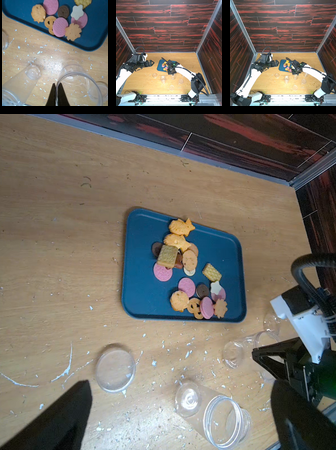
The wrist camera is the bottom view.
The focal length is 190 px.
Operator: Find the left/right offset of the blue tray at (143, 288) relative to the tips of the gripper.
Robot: For the blue tray at (143, 288): 3 inches left.
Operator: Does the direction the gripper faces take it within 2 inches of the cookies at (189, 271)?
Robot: no
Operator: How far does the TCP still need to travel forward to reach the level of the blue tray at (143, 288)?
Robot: I'd say 11 inches.
